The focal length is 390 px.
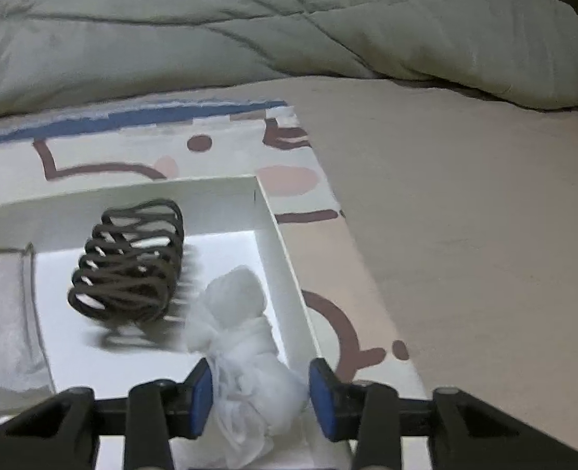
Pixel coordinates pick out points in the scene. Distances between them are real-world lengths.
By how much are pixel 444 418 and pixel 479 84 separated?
2.372 feet

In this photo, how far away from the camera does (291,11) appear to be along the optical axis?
53.0 centimetres

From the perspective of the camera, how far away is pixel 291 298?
208 mm

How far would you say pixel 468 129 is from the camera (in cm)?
52.6

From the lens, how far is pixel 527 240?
34.7cm

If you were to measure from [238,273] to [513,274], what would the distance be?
275 millimetres

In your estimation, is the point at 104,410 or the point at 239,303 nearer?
the point at 104,410

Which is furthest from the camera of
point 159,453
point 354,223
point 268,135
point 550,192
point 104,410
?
point 550,192

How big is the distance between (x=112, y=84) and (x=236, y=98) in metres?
0.182

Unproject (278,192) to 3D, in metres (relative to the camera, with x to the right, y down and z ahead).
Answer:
(-0.009, -0.036, 0.327)

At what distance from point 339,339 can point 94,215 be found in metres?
0.193

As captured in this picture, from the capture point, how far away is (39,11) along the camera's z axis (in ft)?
1.527

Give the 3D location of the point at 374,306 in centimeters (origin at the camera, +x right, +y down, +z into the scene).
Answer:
(5.5, 4.5, 24.4)

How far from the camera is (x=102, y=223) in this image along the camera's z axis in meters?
0.240

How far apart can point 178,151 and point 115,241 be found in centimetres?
16.1

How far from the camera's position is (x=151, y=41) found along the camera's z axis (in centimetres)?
49.0

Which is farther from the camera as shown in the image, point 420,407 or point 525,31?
point 525,31

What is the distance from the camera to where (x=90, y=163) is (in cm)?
33.5

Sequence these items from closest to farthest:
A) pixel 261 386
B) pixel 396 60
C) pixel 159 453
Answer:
pixel 159 453, pixel 261 386, pixel 396 60

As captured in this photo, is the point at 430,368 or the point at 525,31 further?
the point at 525,31

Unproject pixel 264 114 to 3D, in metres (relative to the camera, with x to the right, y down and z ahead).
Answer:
(-0.025, -0.128, 0.399)

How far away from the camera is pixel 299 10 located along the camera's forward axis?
533mm

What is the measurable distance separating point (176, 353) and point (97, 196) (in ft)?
0.420
